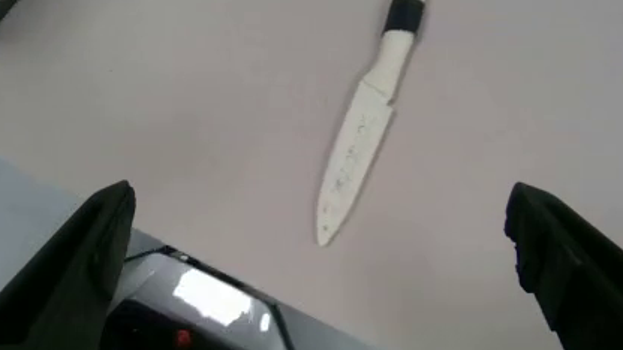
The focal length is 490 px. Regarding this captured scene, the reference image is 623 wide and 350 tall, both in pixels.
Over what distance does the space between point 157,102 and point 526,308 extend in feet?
0.82

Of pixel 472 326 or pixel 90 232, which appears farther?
pixel 472 326

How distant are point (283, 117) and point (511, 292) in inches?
6.53

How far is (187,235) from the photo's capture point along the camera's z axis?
0.29 metres

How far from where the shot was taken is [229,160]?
0.969ft

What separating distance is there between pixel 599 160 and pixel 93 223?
28.1 cm

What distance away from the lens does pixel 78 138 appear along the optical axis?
302 mm

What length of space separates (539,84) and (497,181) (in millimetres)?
63

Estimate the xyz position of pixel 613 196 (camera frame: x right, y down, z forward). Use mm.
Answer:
(170, 13, 282)

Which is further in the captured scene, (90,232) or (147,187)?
(147,187)

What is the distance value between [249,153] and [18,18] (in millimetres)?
182

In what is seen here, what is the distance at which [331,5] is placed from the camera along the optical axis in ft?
1.04

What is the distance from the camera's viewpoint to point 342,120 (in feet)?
0.97

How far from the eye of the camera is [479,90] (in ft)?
0.97

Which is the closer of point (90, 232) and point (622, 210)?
point (90, 232)

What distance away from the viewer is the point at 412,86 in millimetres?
299

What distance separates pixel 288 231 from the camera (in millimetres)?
286

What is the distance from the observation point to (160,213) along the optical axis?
0.29m

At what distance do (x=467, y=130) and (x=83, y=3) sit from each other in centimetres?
25.7

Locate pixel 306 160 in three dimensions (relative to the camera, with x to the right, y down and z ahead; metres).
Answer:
(-0.004, -0.008, 0.293)

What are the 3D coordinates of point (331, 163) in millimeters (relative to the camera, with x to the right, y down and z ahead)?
(11, -6, 286)
